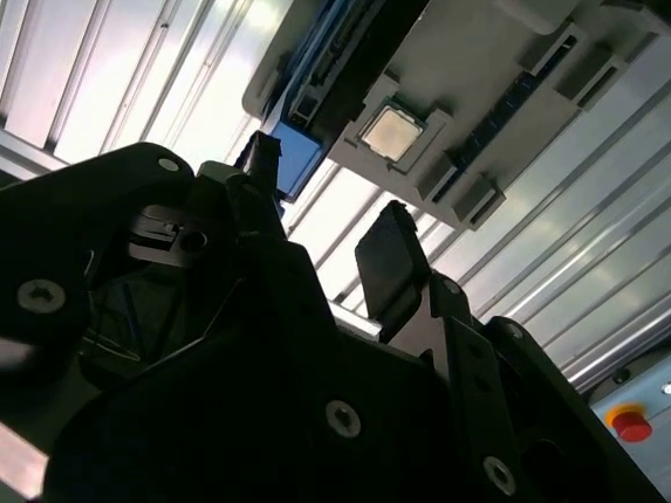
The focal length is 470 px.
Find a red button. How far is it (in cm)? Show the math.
Position in the image: (634, 429)
Opposite edges: (632, 412), (632, 441)
Apparent span = 441 - 412 = 29 px
Real span ≈ 2.7 cm
Distance from the camera = focal length * real span / apparent span = 470 * 2.7 / 29 = 43.8 cm
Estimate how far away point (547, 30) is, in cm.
17.5
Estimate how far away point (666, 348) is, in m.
0.427
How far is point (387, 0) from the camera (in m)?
0.160
